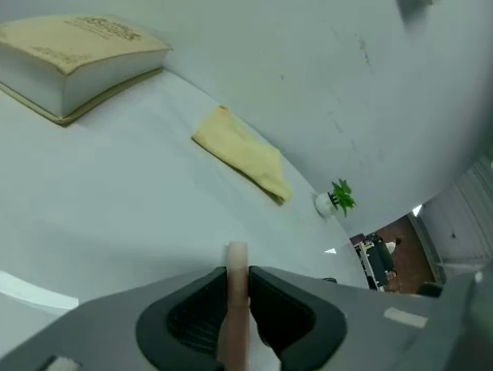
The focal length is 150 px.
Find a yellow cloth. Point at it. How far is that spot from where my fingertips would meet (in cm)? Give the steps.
Where the fingertips would meet: at (250, 264), depth ≈ 11.0 cm
Yellow cloth: at (219, 132), depth ≈ 22.0 cm
Ahead = object depth - fingertip depth = 22.0 - 11.0 = 11.0 cm
Right of the fingertips ≈ -3.8 cm
Down from the fingertips ≈ -14.3 cm
Total distance = sqrt(ahead^2 + right^2 + down^2) = sqrt(11.0^2 + (-3.8)^2 + (-14.3)^2) = 18.4 cm
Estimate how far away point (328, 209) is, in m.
0.35
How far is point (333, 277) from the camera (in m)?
0.26
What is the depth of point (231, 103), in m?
0.31
